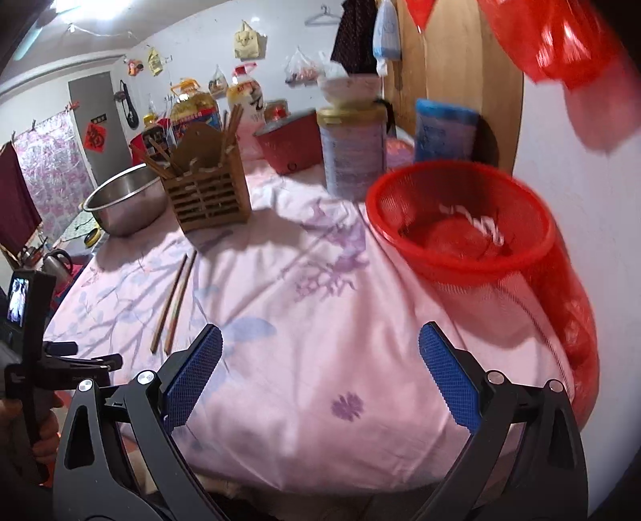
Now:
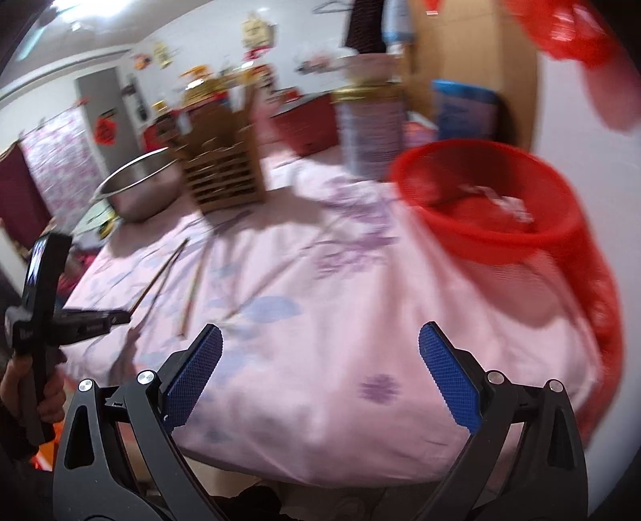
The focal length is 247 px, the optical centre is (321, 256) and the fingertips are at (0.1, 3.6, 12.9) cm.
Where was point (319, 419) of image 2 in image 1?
[292, 433]
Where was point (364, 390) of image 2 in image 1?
[333, 407]
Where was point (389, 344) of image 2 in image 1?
[357, 365]
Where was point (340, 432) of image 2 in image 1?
[312, 444]
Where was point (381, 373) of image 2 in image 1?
[348, 392]
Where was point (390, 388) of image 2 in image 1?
[355, 406]
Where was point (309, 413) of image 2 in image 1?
[283, 427]
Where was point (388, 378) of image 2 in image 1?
[354, 397]
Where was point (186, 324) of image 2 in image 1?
[172, 341]
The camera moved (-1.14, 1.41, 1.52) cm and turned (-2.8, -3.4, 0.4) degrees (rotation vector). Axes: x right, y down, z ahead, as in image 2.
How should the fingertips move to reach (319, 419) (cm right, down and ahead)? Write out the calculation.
Match in image 1: (292, 433)
Lens distortion: too large to triangulate
Depth by eye ≈ 15.7 cm
Right of the camera ≈ -0.2 cm
Down from the camera ≈ 12.3 cm
From the fingertips = (right, down, depth) - fingertips = (-0.2, 12.3, 15.7) - (0.1, 3.6, 12.9) = (-0.3, 8.7, 2.8) cm
Would the fingertips close on that exact spot? no
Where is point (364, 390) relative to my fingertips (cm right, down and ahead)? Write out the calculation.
Match in image 1: (333, 407)
Lens distortion: too large to triangulate
Depth by eye ≈ 16.9 cm
Right of the camera ≈ 3.4 cm
Down from the camera ≈ 10.3 cm
From the fingertips = (right, down, depth) - fingertips = (3.4, 10.3, 16.9) - (0.1, 3.6, 12.9) = (3.3, 6.7, 4.0) cm
Would the fingertips close on that exact spot? no
